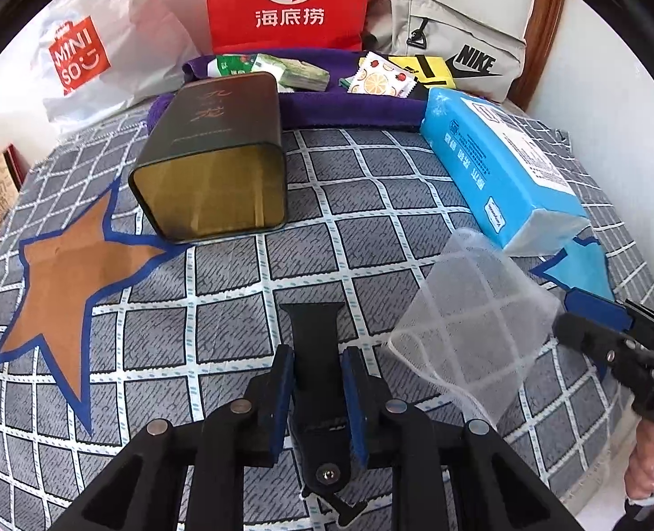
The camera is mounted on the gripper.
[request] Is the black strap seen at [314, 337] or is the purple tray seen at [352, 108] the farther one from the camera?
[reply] The purple tray.
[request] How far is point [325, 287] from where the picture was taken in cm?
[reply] Approximately 14.3 centimeters.
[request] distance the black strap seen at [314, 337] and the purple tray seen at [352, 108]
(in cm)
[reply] Approximately 19.9 centimeters.
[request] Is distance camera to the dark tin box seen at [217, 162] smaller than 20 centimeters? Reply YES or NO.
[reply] YES.
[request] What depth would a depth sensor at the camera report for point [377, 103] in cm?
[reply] Approximately 21.5 centimeters.
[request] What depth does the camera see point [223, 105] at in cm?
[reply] Approximately 13.1 centimeters.
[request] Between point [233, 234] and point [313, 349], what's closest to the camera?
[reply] Point [313, 349].
